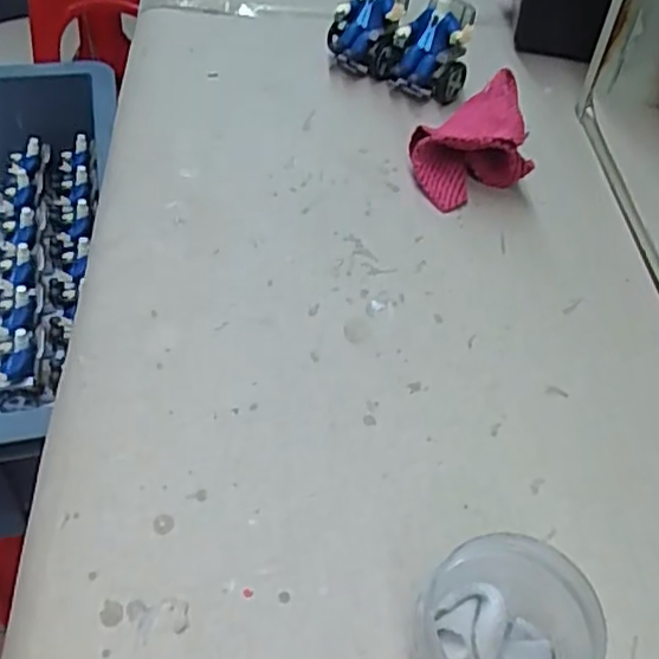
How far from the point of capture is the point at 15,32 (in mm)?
2207

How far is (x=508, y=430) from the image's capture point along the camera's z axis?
0.315 metres

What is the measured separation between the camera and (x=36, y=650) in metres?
0.244

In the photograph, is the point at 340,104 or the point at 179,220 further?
the point at 340,104

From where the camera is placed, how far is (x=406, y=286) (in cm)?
37.0

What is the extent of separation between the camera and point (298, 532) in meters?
0.279

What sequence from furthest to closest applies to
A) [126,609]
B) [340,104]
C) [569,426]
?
[340,104] → [569,426] → [126,609]

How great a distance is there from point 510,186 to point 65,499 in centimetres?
29.1

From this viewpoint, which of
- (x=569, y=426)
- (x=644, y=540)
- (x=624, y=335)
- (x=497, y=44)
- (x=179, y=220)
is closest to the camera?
(x=644, y=540)

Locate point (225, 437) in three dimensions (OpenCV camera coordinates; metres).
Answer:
(-0.041, 0.043, 0.304)

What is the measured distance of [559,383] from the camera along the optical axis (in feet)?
1.092

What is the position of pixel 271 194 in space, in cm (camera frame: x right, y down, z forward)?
(-3.2, -7.4, 41.3)

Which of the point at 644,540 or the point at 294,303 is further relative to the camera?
the point at 294,303

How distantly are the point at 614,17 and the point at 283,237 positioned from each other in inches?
9.79

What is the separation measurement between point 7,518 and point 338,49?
378 millimetres

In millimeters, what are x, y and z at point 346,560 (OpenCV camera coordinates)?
(6, 83, 274)

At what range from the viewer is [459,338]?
1.143 feet

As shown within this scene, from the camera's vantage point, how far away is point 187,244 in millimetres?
380

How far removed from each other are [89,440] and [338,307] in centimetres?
12.7

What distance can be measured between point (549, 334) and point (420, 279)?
6.8 centimetres

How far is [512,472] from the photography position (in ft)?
0.987

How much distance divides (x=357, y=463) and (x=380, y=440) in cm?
1.5
